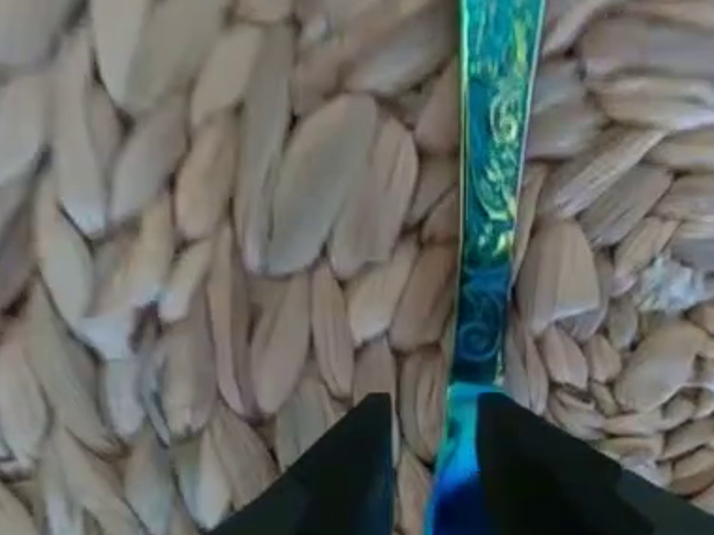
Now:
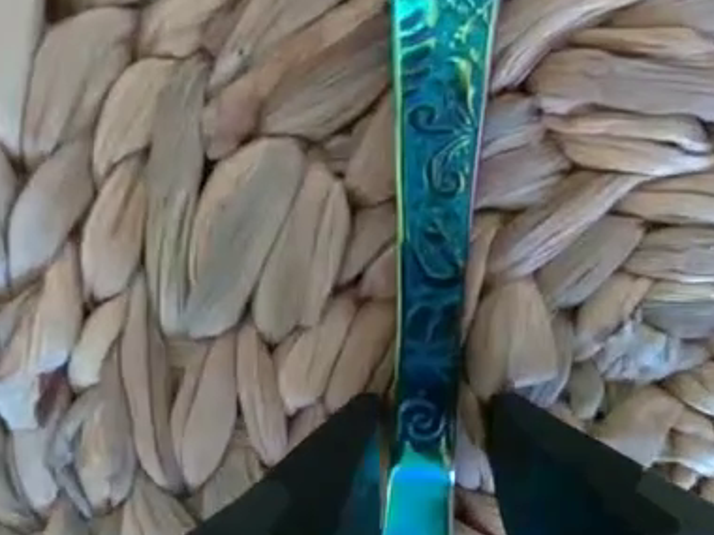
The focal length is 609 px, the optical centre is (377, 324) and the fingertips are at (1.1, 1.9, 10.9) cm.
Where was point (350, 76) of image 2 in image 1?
[421, 40]
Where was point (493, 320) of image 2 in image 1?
[541, 257]
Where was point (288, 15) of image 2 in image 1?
out of view
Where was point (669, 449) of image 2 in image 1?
[695, 374]
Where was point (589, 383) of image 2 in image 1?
[624, 316]
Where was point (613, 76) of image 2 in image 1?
[646, 42]
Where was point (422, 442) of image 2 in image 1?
[477, 362]
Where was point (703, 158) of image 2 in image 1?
out of view
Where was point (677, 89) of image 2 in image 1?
[700, 54]
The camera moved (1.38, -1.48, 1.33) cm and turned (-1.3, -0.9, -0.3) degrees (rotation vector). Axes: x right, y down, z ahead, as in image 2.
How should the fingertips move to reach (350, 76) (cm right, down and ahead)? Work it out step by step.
Match in image 1: (421, 40)
Lens distortion: small
Corrected for the turn = (421, 40) rotated by (1.3, 0.9, 0.3) degrees = (433, 23)
Disparity in x = 433 − 350 = 83 px
Pixels from centre = 433 − 377 = 56 px
Depth = (focal length × move right − pixels from centre × move ahead) ÷ disparity = (609 × 1.38 − 56 × 1.33) ÷ 83 = (840.42 − 74.48) ÷ 83 = 765.94 ÷ 83 = 9.2 cm
Right of the camera = (x − centre x) × depth ÷ focal length = (350 − 377) × 9.2 ÷ 609 = -0.4 cm
Down from the camera = (y − centre y) × depth ÷ focal length = (76 − 324) × 9.2 ÷ 609 = -3.7 cm
From the fingertips = (right, down, depth) − fingertips = (-0.4, -3.7, 9.2) − (1.1, 1.9, 10.9) = (-1.5, -5.6, -1.7) cm
Between the fingers? no
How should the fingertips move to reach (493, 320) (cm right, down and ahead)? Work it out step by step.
Match in image 1: (541, 257)
Lens distortion: small
Corrected for the turn = (541, 257) rotated by (1.3, 0.9, 0.3) degrees = (552, 244)
Disparity in y = 244 − 320 = -76 px
Pixels from centre = 244 − 324 = -80 px
Depth = (focal length × move down − pixels from centre × move ahead) ÷ disparity = (609 × (-1.48) − (-80) × 1.33) ÷ (-76) = (-901.32 − (-106.4)) ÷ (-76) = -794.92 ÷ (-76) = 10.5 cm
Right of the camera = (x − centre x) × depth ÷ focal length = (493 − 377) × 10.5 ÷ 609 = 2.0 cm
Down from the camera = (y − centre y) × depth ÷ focal length = (320 − 324) × 10.5 ÷ 609 = -0.1 cm
From the fingertips = (right, down, depth) − fingertips = (2.0, -0.1, 10.5) − (1.1, 1.9, 10.9) = (0.9, -2.0, -0.4) cm
Between the fingers? no
